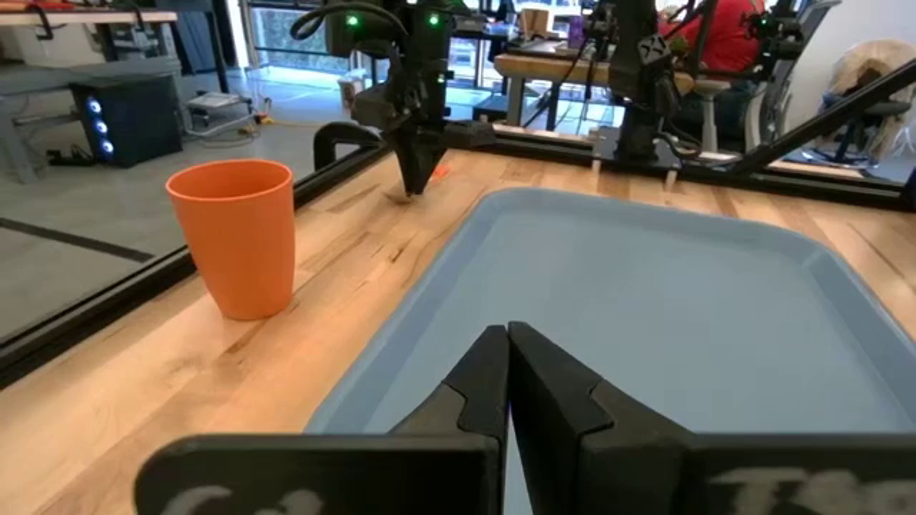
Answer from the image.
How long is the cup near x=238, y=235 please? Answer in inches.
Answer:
about 4.7 inches
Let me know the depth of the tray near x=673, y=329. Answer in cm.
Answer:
about 36.8 centimetres
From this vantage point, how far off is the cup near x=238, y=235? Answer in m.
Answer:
about 0.306 metres
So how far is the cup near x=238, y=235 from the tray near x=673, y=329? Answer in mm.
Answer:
about 331 millimetres
